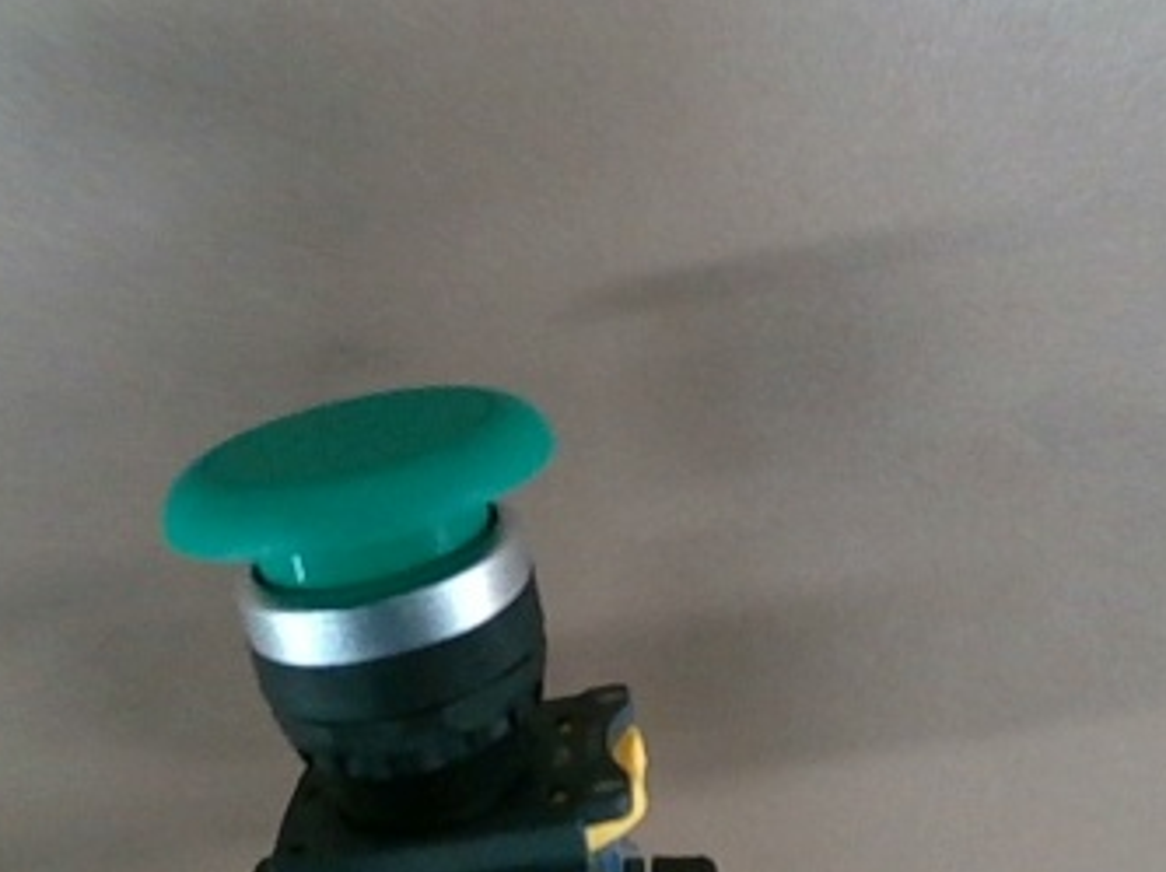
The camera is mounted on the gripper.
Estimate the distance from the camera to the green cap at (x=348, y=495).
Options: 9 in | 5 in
5 in
